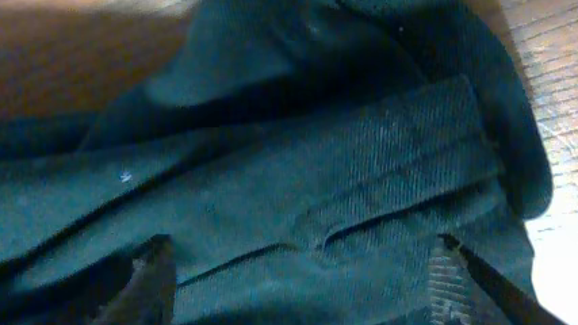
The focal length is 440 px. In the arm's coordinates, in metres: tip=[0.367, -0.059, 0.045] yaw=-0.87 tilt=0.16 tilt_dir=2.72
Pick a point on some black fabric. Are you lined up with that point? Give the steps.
Black fabric: pixel (325, 140)
Spot straight below the gripper: (312, 208)
Offset right in the image ≈ 0.002 m
Offset up in the image ≈ 0.018 m
Image right, in the arm's axes = (cos(yaw), sin(yaw)) = (cos(-0.87), sin(-0.87)) = (0.645, -0.764)
Image up, in the arm's axes = (-sin(yaw), cos(yaw)) = (0.764, 0.645)
Move = offset right × image right + offset up × image up = 0.002 × (0.645, -0.764) + 0.018 × (0.764, 0.645) = (0.015, 0.010) m
Goal = tip + move = (0.367, -0.059) + (0.015, 0.010) = (0.382, -0.049) m
Distance to move = √(0.015² + 0.010²) = 0.018 m
Lined up (within 0.02 m)? 0.018 < 0.02, so yes
